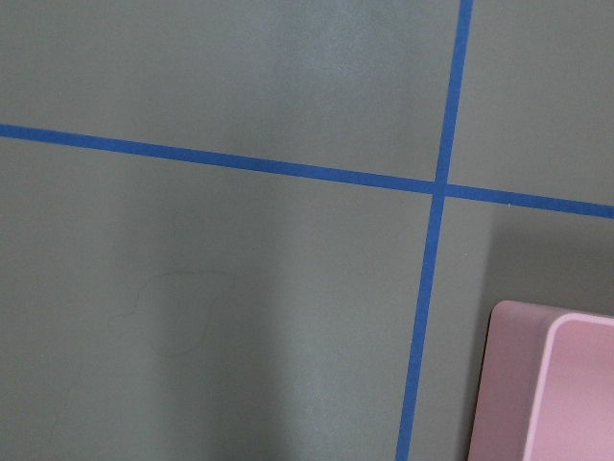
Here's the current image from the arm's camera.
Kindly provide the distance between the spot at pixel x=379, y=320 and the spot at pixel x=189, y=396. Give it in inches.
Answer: 7
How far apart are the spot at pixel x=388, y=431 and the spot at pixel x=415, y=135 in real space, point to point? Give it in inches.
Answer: 9
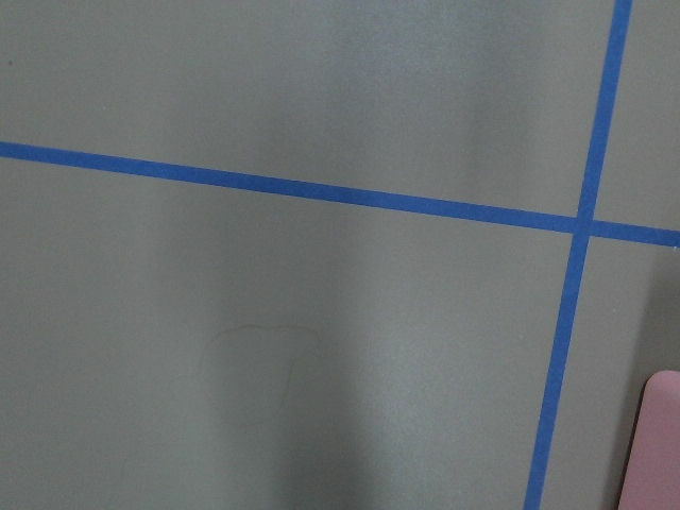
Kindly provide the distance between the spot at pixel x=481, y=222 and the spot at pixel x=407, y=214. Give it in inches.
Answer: 2
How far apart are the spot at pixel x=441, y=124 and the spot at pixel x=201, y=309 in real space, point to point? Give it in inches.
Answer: 8
